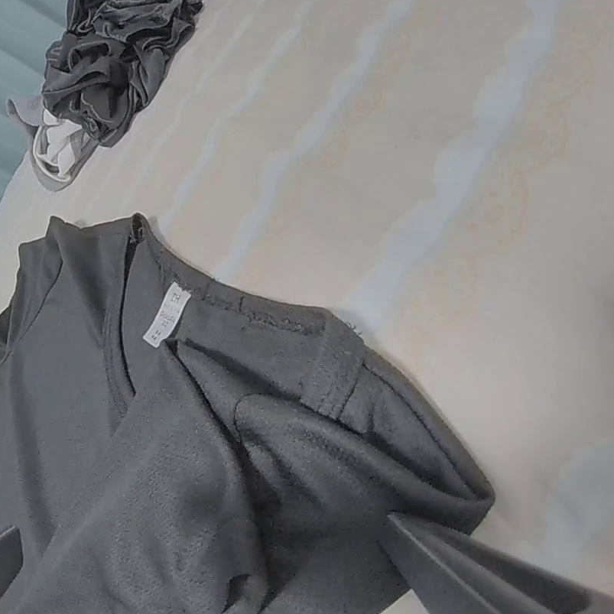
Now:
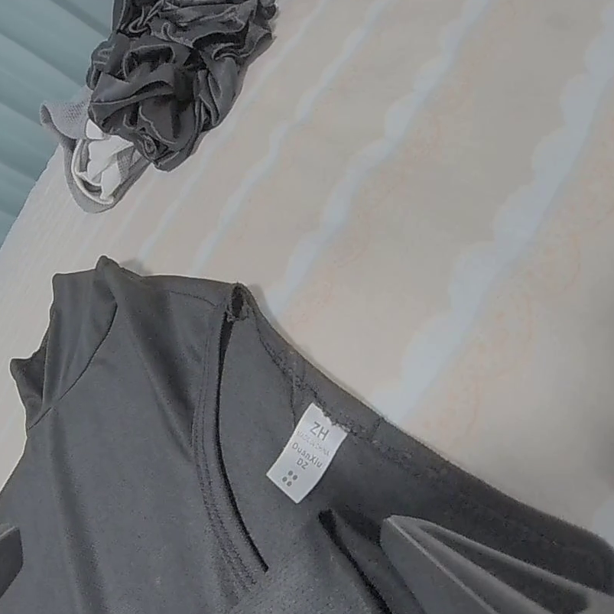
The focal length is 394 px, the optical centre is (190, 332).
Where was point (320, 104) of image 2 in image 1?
[212, 78]
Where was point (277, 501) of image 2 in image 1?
[147, 352]
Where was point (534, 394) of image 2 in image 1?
[305, 238]
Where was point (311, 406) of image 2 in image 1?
[172, 284]
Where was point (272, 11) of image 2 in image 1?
[198, 7]
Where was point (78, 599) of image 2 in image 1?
[22, 486]
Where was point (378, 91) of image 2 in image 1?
[249, 62]
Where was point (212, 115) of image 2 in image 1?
[143, 97]
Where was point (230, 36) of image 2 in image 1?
[158, 30]
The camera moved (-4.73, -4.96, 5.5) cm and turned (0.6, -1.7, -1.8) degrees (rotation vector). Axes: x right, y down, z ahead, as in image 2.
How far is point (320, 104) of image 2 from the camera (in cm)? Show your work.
Same point in image 1: (212, 78)
Lens distortion: too large to triangulate
Depth ≈ 20.9 cm
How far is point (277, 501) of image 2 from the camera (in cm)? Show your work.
Same point in image 1: (147, 352)
Lens distortion: too large to triangulate
Depth ≈ 13.8 cm
